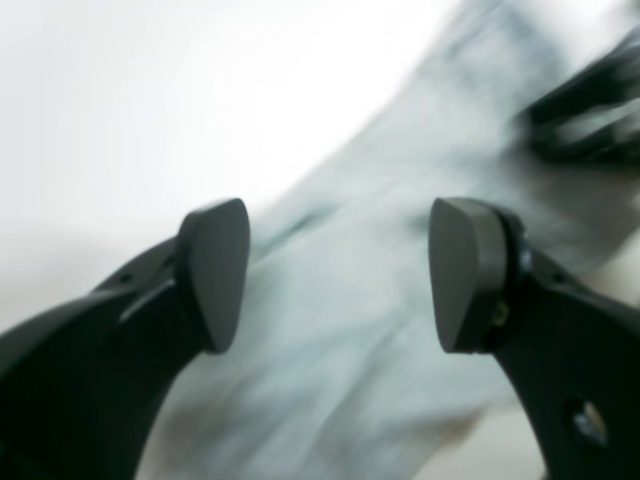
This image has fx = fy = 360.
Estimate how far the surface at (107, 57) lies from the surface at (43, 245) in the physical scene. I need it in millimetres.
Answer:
137 millimetres
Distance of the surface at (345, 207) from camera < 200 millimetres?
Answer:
no
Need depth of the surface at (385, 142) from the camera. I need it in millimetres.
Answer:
273 millimetres
